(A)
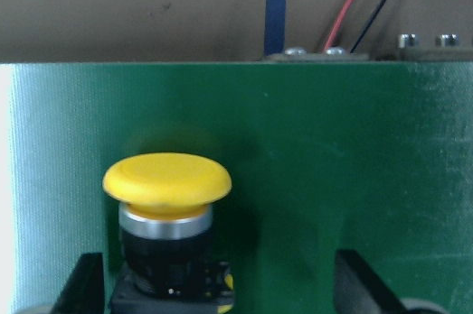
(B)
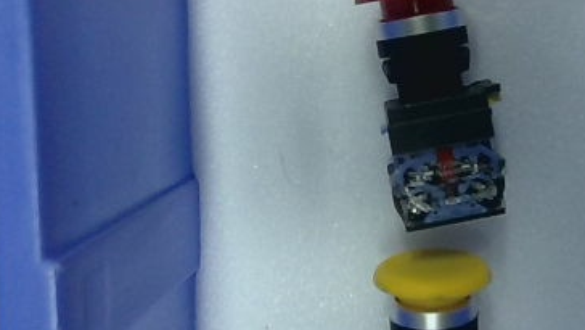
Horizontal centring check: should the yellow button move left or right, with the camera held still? left
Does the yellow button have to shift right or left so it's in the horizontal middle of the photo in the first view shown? right
